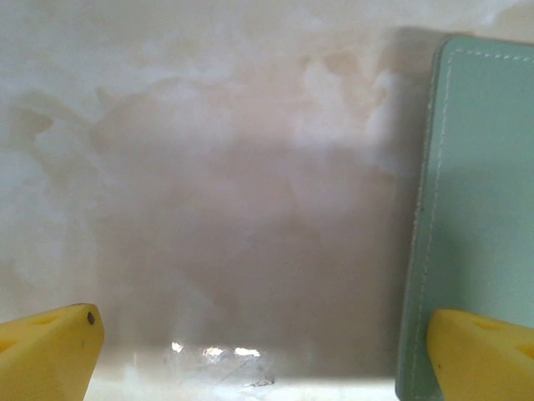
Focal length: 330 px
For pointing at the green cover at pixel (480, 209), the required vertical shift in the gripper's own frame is up.
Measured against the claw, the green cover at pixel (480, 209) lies right.
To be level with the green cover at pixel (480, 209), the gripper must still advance 13mm.
